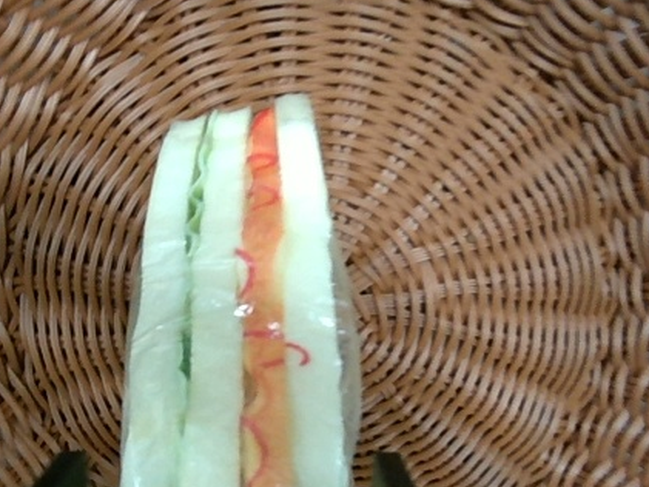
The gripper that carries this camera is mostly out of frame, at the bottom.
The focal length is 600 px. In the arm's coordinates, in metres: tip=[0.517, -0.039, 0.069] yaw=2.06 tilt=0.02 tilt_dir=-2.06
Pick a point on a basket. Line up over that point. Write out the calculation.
Basket: at (521, 211)
Spot straight below the gripper: (234, 472)
Gap right in the picture ≈ 0.096 m
Gap up in the picture ≈ 0.068 m
Picture right, in the arm's axes = (cos(yaw), sin(yaw)) = (cos(2.06), sin(2.06)) = (-0.470, 0.883)
Picture up, in the arm's axes = (-sin(yaw), cos(yaw)) = (-0.883, -0.470)
Move = gap right × picture right + gap up × picture up = 0.096 × (-0.470, 0.883) + 0.068 × (-0.883, -0.470) = (-0.105, 0.053) m
Goal = tip + move = (0.517, -0.039) + (-0.105, 0.053) = (0.412, 0.014) m
Length of the move = √((-0.105)² + 0.053²) = 0.118 m
Already lined up (within 0.02 m)? 0.118 ≥ 0.02, so no
